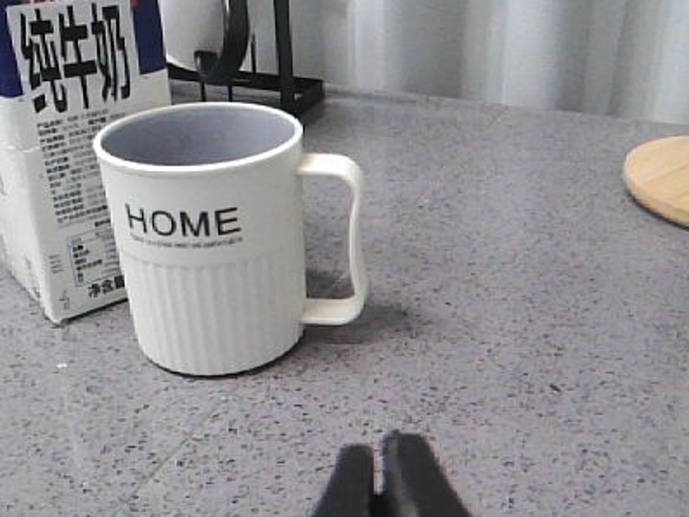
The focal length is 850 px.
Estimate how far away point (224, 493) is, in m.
0.302
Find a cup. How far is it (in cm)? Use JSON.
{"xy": [203, 177], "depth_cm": 31.3}
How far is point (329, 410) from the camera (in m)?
0.342
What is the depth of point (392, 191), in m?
0.538
